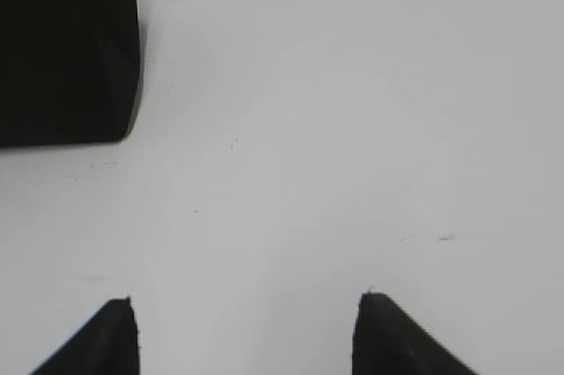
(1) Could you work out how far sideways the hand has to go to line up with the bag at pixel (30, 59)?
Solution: 142 mm left.
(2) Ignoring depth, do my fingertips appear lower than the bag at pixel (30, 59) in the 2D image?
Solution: Yes.
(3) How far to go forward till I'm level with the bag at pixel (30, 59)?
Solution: 307 mm.
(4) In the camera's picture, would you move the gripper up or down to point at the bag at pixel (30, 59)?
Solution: Up.
